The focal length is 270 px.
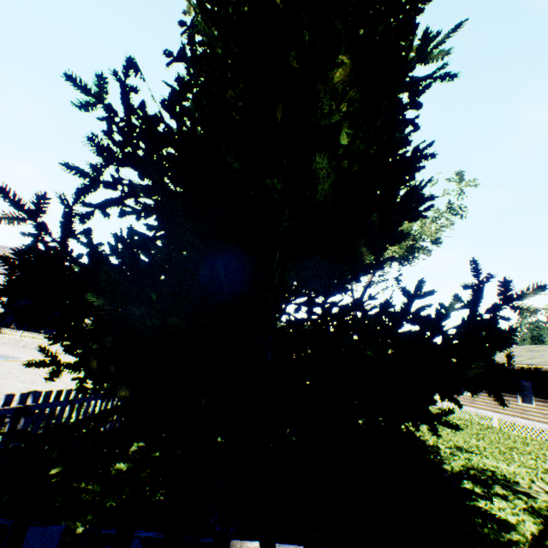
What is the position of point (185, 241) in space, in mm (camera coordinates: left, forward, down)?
(641, 1982, -232)

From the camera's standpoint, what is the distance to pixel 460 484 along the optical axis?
6.77 m

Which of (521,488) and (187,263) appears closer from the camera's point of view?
(187,263)

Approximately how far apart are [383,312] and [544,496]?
9.17 metres

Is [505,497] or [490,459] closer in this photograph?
[505,497]

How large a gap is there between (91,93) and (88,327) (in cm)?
195

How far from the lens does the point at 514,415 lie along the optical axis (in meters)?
18.8

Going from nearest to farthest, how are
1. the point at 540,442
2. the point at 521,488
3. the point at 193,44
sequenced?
the point at 193,44 → the point at 521,488 → the point at 540,442

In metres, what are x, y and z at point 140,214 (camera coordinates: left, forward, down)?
(1.64, 3.38, -0.73)

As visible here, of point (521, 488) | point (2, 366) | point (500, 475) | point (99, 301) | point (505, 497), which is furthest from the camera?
point (2, 366)

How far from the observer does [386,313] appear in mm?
2691

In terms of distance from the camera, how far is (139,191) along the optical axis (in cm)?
336

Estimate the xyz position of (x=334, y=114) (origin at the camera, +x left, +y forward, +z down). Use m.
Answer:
(-0.56, 2.55, -1.49)

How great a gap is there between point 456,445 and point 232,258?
1390 centimetres

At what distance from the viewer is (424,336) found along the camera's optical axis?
2570 millimetres

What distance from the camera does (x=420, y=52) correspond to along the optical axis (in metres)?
2.72

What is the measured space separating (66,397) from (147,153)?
18.9 ft

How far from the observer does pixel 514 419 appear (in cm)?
1884

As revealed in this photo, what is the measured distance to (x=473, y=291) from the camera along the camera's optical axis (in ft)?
7.31

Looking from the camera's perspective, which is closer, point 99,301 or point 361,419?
point 99,301

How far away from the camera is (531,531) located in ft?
16.1

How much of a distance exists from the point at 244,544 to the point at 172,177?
2044 millimetres

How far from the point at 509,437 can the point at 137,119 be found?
74.5 ft
